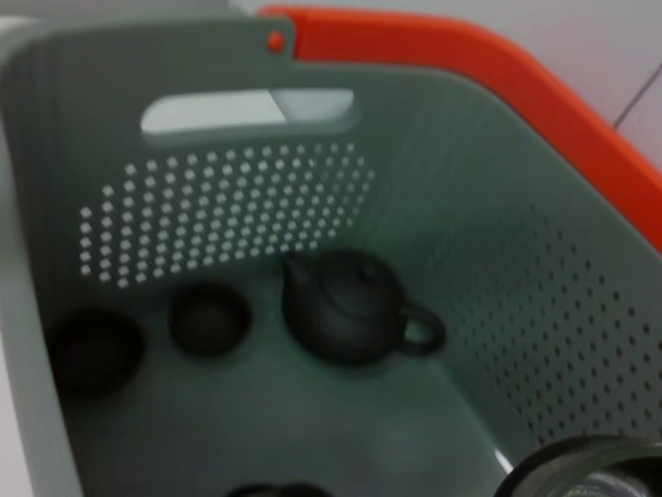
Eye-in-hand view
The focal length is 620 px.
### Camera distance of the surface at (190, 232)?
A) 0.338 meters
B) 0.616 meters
A

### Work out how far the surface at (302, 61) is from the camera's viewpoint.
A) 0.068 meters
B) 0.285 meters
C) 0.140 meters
B

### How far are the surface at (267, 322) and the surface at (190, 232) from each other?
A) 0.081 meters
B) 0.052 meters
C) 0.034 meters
A

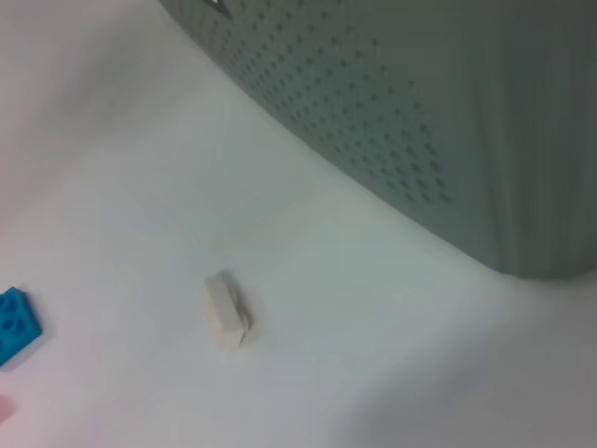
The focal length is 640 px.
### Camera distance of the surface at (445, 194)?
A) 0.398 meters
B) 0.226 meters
B

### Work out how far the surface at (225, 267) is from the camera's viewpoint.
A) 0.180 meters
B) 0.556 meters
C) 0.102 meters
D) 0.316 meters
D

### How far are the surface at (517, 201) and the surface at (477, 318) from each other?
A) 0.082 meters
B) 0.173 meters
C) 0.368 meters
A

